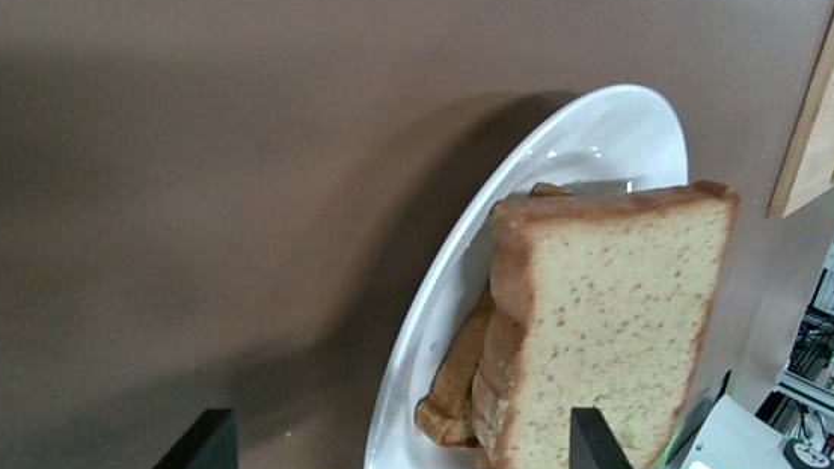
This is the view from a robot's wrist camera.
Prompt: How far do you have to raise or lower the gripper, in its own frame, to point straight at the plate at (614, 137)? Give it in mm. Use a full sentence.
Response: In the gripper's frame, the vertical correction needed to align with the plate at (614, 137) is 81 millimeters up.

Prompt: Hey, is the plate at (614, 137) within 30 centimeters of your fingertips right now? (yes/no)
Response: Yes

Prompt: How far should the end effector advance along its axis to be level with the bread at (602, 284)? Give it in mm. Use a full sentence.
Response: The forward distance from the fingertips along the tool axis to the bread at (602, 284) is 42 millimeters.

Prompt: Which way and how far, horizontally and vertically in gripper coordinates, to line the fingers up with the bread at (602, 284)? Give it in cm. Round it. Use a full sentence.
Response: The sideways and vertical offset from the gripper's axis to the bread at (602, 284) is 7 centimeters right and 3 centimeters up.

